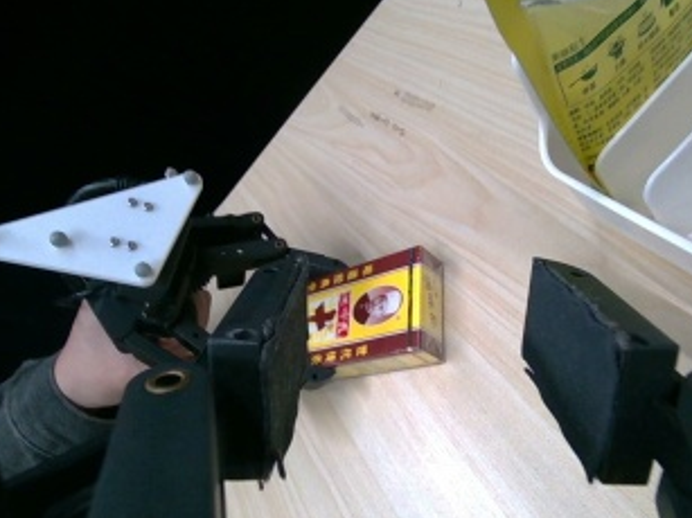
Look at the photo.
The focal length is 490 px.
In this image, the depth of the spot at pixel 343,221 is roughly 0.353 m.
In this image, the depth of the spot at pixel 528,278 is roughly 0.238 m.
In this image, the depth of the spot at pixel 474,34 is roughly 0.347 m.
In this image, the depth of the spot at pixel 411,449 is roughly 0.241 m.
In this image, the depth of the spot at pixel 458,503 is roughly 0.214 m.
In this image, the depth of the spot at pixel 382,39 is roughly 0.427 m.
